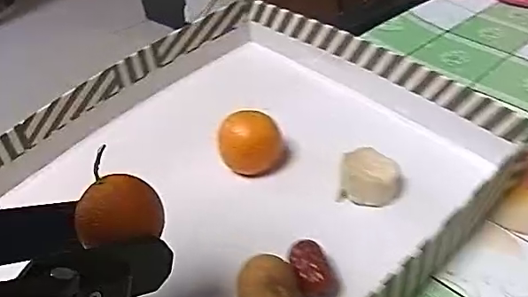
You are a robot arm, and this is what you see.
Going to the stemmed orange at (119, 209) after the red date, would the gripper head right or left?
1. right
2. left
2

When passing the pale chunk over to the stemmed orange at (119, 209), does the object travel leftward in the photo?
1. no
2. yes
2

Moving the pale chunk away from the photo's centre by pulling: which side is the puller on, right or left?
1. left
2. right
2

If this photo were flipped upside down, would the stemmed orange at (119, 209) appear below the red date?
1. yes
2. no
1

